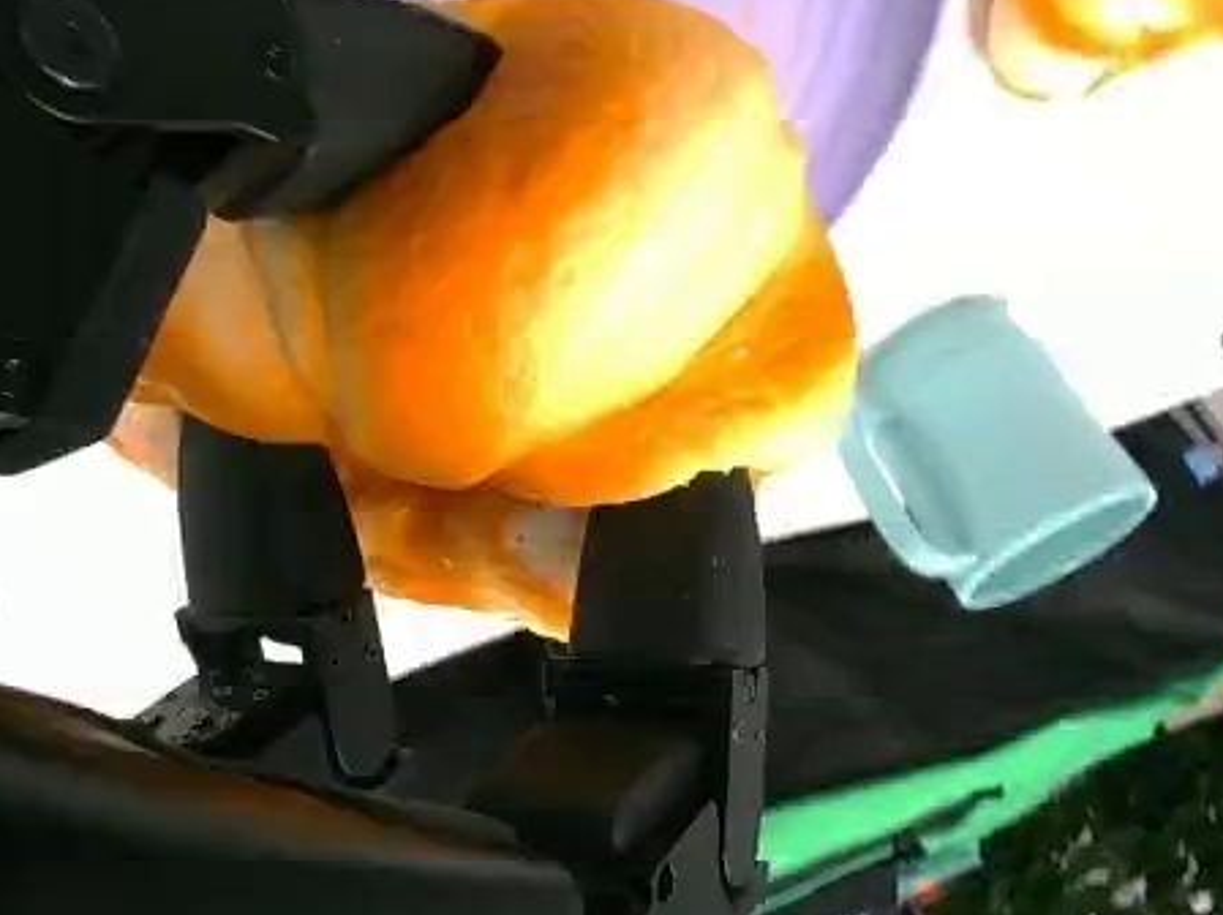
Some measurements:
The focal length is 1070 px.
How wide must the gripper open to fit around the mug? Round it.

9 cm.

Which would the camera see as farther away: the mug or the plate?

The mug.

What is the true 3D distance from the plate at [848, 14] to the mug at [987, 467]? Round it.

18 cm.

